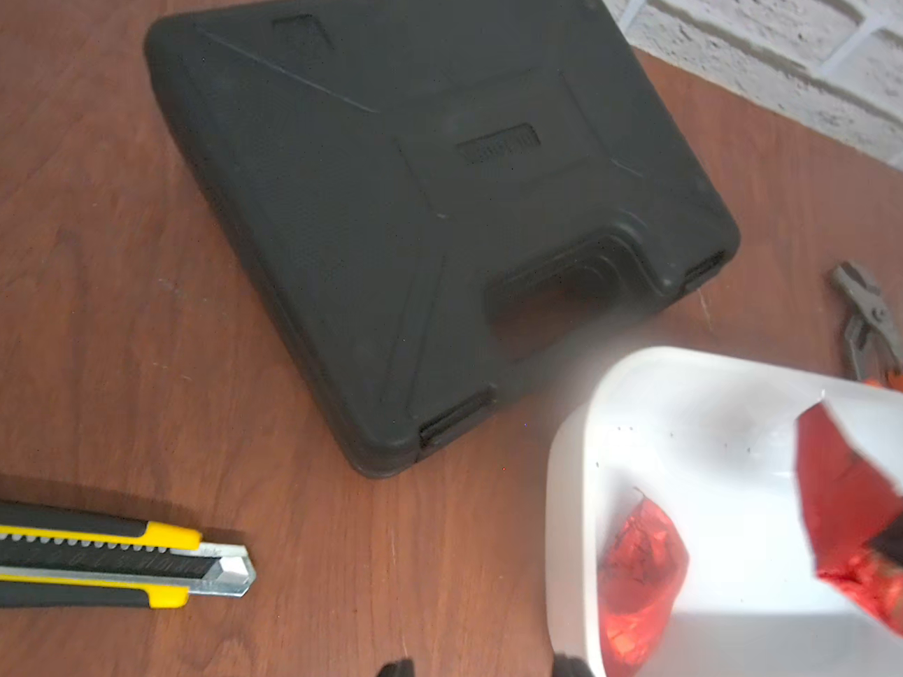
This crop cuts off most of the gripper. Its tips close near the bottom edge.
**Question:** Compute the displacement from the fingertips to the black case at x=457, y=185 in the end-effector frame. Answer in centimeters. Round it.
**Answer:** Left by 1 cm; up by 8 cm; forward by 16 cm.

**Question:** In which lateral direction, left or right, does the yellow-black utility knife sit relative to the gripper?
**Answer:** Left.

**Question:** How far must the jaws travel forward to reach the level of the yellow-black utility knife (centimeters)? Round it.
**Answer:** 7 cm.

